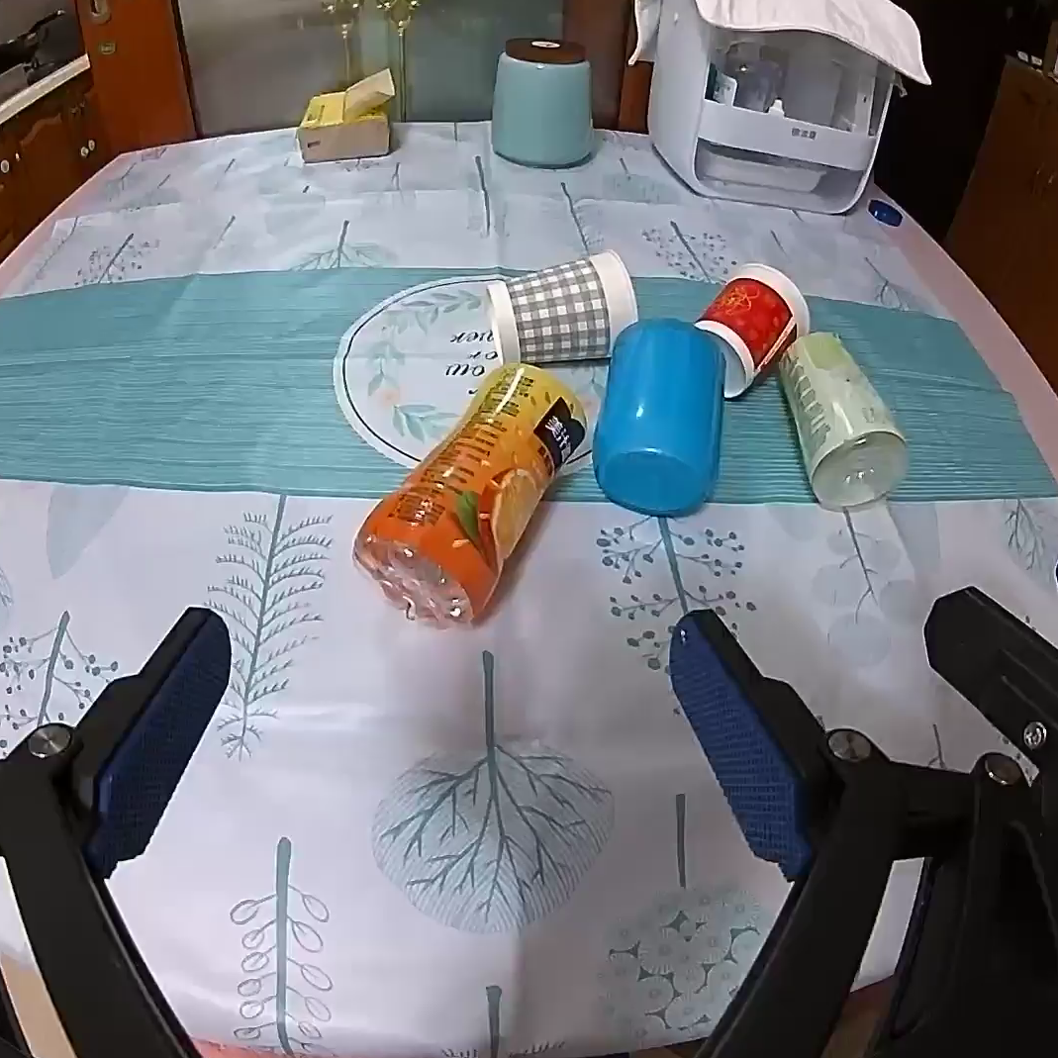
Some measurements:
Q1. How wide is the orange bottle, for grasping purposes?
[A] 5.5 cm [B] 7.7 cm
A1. A

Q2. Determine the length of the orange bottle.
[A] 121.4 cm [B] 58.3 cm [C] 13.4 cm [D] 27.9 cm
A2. C

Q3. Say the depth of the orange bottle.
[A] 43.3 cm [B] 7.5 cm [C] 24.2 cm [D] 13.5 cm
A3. C

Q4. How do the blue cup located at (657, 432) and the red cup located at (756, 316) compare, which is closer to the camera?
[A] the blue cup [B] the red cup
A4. A

